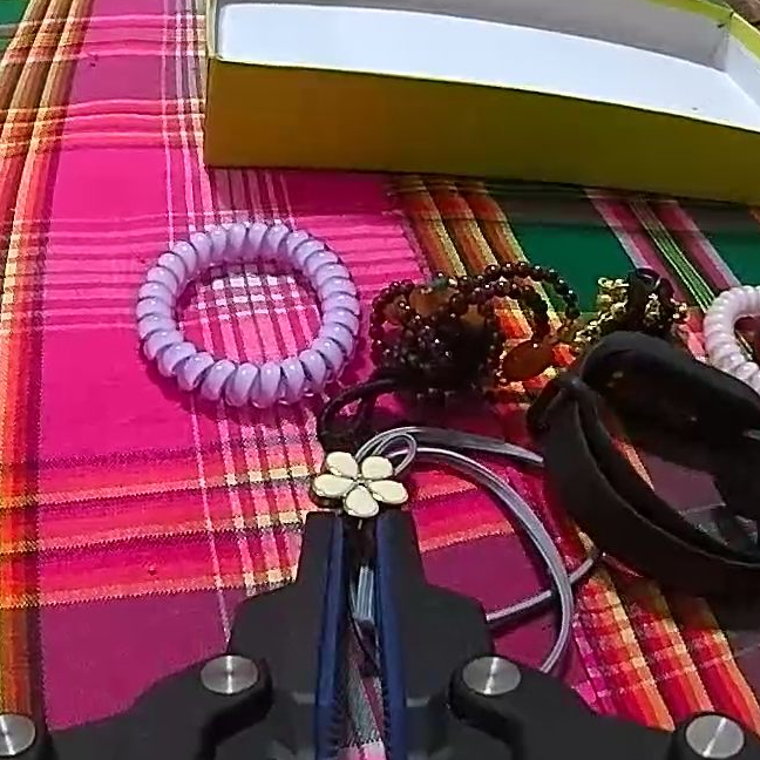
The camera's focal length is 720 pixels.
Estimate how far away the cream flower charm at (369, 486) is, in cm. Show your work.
Actual size ≈ 1.7 cm
Edge pixels: (312, 480), (407, 491)
Size in the image = sqrt((407 - 312)^2 + (491 - 480)^2) = 96 px
Depth = focal length * actual size / size in the image = 720 * 1.7 / 96 = 12.8 cm
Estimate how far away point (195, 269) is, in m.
0.17
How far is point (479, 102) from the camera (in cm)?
19.9
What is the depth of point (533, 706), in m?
0.07
